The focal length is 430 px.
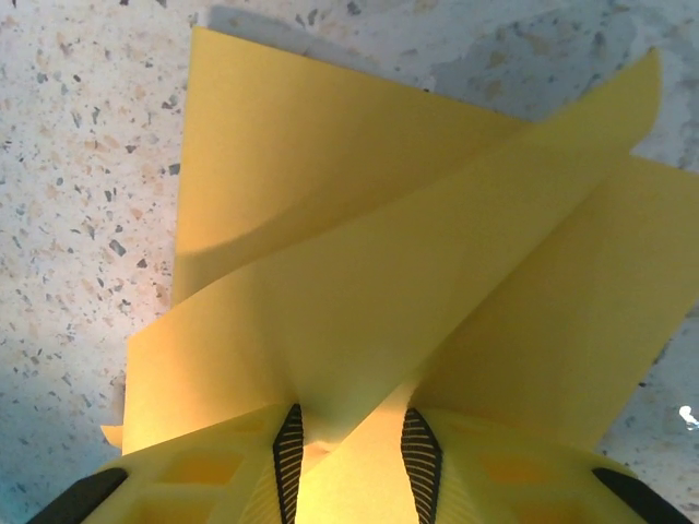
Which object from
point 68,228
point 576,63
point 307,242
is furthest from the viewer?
point 68,228

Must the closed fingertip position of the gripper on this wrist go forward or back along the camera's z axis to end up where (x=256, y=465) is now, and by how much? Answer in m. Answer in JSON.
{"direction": "back", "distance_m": 0.030}

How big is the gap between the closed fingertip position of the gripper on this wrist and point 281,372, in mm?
20

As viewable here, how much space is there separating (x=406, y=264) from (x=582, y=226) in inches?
1.15

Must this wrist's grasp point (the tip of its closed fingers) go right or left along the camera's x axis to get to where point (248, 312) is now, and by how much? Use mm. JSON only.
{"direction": "left", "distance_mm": 23}

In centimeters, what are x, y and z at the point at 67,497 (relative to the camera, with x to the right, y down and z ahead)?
(-3.7, 3.1, 5.6)

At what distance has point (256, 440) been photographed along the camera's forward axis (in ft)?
0.234

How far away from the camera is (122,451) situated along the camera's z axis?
0.423ft

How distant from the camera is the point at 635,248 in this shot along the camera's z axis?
0.220 ft

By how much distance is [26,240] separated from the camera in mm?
113

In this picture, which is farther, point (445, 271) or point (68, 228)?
point (68, 228)

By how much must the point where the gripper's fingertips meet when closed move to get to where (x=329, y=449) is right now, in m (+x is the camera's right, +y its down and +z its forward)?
(-0.006, 0.008, 0.006)

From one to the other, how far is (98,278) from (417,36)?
0.094m

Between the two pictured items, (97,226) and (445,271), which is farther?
(97,226)

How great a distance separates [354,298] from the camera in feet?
0.272

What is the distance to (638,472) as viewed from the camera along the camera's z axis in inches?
3.11

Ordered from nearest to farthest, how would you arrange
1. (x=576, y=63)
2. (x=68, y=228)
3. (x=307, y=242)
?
(x=576, y=63), (x=307, y=242), (x=68, y=228)

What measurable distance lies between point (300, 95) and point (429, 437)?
0.064 meters

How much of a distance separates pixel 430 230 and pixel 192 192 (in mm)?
51

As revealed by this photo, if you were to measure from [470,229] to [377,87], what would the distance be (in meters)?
0.029

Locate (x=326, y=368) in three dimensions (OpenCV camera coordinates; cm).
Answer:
(-0.5, 2.1, 9.0)

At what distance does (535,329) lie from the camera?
0.075 m

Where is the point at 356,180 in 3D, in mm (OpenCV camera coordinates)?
(1, -15, 77)

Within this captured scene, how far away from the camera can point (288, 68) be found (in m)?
0.075

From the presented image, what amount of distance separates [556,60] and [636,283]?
0.122ft

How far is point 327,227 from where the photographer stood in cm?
8.1
